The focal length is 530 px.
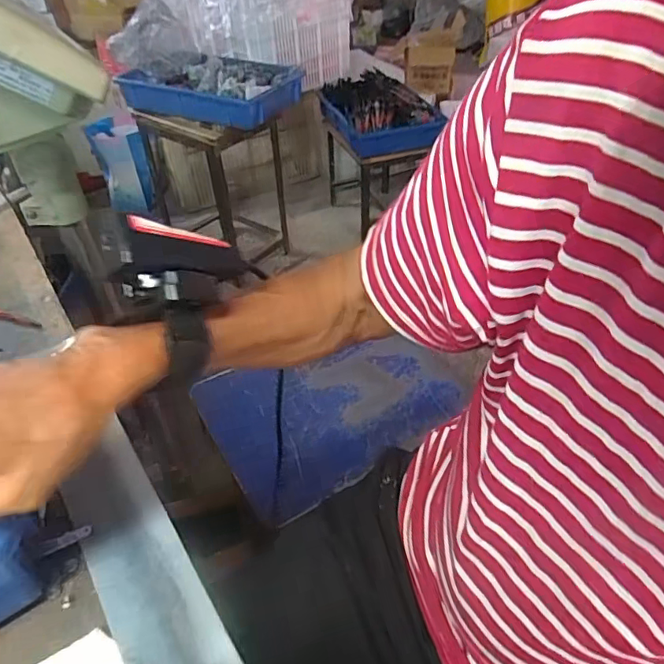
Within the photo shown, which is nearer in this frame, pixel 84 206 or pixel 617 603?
pixel 617 603

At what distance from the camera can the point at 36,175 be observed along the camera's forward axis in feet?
1.872

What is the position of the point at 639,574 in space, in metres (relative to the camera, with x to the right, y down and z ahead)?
(0.123, 0.097, 0.208)

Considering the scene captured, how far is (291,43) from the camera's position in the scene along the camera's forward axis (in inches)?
64.82

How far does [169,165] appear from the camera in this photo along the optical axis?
1.933 meters

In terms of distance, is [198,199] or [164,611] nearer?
[164,611]

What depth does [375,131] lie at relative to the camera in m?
1.476

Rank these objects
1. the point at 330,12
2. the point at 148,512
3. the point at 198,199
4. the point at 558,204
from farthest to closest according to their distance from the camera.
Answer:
the point at 198,199 > the point at 330,12 > the point at 148,512 > the point at 558,204

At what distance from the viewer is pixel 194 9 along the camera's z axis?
166.9 centimetres

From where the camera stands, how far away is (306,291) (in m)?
0.341

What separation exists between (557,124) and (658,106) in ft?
0.100

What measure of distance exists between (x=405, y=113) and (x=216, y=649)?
145.9 centimetres

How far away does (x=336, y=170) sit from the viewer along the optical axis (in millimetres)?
1874

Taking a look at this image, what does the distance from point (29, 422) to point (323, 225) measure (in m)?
1.739

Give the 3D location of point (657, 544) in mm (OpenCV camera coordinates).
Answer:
(125, 82, 200)

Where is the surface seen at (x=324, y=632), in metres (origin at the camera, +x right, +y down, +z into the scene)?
(-0.005, 0.221, 0.386)

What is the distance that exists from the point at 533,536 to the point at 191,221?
1832mm

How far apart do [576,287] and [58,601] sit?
32.5 cm

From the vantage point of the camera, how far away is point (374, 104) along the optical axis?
151.0 centimetres

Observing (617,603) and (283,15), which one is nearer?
(617,603)

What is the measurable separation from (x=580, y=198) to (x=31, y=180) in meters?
0.574

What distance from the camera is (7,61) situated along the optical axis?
419mm

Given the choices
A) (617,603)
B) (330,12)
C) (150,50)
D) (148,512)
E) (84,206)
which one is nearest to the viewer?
(617,603)
